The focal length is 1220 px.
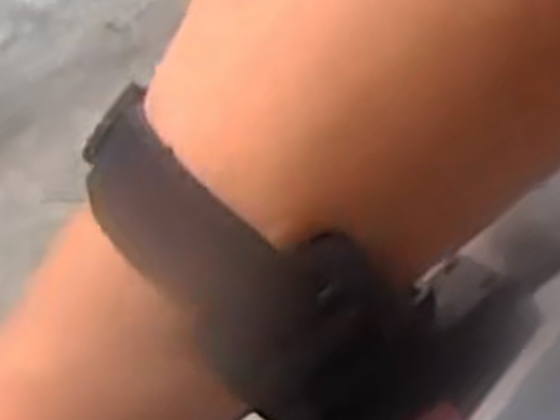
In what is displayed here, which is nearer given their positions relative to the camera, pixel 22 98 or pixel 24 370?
pixel 24 370

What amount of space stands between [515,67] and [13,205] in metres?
0.832

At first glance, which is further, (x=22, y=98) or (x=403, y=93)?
(x=22, y=98)

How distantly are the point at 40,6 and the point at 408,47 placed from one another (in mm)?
856

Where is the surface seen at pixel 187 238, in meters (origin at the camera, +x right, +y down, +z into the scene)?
(-0.018, 0.005, 0.236)

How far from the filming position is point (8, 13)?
40.26 inches

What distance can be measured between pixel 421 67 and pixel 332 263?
0.041m

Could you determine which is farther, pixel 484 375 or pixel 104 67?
pixel 104 67

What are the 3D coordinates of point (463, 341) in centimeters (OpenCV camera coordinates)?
(4.1, 2.9, 27.5)

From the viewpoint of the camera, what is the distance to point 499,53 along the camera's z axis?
219 mm

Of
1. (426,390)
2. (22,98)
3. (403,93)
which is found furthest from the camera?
(22,98)

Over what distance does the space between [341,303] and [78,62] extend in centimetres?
85.7

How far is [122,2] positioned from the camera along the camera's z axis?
105.8cm

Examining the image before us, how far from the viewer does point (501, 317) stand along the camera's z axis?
0.277m

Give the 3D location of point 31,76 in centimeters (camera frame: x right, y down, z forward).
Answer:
(-21.3, -11.5, 104.0)

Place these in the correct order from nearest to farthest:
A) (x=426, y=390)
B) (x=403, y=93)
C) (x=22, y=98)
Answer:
(x=403, y=93)
(x=426, y=390)
(x=22, y=98)

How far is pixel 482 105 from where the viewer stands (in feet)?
0.731

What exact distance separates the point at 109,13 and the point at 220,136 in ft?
2.809

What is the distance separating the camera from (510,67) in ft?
0.724

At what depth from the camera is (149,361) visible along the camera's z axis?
23.0cm

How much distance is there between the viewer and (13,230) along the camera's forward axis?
0.995 meters

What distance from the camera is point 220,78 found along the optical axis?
0.729ft

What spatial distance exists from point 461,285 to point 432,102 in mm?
69
